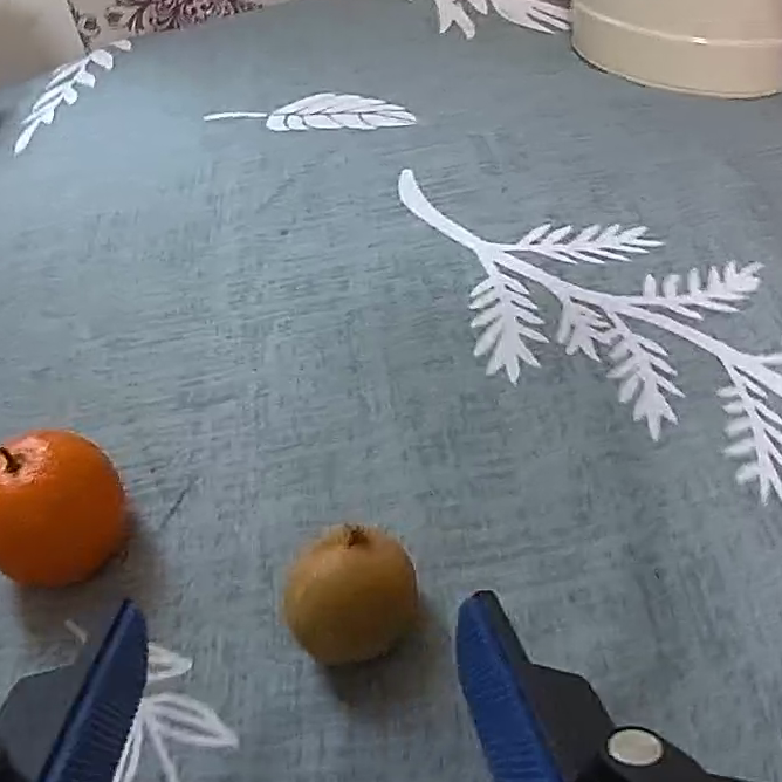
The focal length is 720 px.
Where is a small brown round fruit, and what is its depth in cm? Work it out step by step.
Position in the image: (350, 601)
Edge pixels: (293, 634), (409, 556)
Size in the image = sqrt((409 - 293)**2 + (634 - 556)**2) = 140 px
Physical size ~ 2.8 cm
Distance from the camera = focal length * physical size / size in the image = 720 * 2.8 / 140 = 14.4 cm
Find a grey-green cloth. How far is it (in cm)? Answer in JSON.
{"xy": [649, 368], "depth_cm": 17.7}
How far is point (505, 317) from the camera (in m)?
0.201
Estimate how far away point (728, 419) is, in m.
0.161
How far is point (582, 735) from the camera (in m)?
0.079
